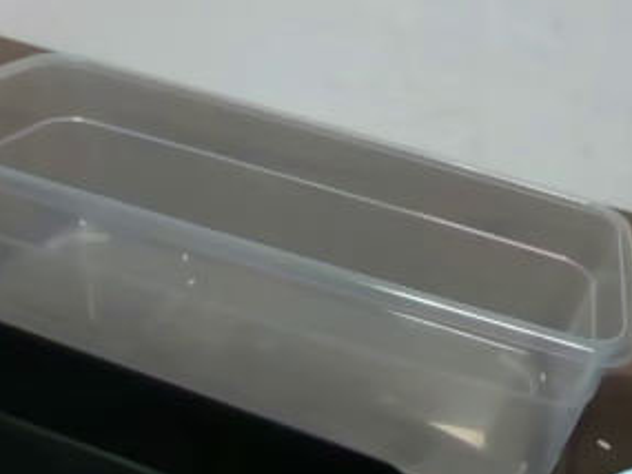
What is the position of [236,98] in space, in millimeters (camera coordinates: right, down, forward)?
(-67, -121, 662)

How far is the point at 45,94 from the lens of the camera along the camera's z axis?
0.409m

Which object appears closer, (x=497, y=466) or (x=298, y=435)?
(x=298, y=435)

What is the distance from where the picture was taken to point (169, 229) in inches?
11.05

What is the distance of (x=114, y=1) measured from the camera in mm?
662

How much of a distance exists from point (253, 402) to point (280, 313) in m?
0.057

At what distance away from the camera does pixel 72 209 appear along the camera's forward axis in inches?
11.42

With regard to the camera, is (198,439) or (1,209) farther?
(1,209)

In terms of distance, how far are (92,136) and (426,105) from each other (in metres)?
0.281

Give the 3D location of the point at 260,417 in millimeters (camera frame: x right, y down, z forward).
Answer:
(-20, 68, 271)

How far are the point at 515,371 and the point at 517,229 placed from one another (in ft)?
0.409

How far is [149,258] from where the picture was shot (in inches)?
11.70

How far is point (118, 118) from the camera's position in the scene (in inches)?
16.90

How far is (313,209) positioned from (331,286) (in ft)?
0.480

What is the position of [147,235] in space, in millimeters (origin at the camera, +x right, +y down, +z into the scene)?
(-62, 0, 286)

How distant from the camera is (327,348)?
291mm

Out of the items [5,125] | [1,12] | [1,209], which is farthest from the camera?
[1,12]

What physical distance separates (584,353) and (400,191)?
165 millimetres

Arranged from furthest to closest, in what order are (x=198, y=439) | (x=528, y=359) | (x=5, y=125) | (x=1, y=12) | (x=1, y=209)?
(x=1, y=12) → (x=5, y=125) → (x=1, y=209) → (x=198, y=439) → (x=528, y=359)

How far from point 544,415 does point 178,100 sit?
0.856 ft

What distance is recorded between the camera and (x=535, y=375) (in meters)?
0.260

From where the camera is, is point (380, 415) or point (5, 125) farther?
point (5, 125)

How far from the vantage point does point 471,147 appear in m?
0.605
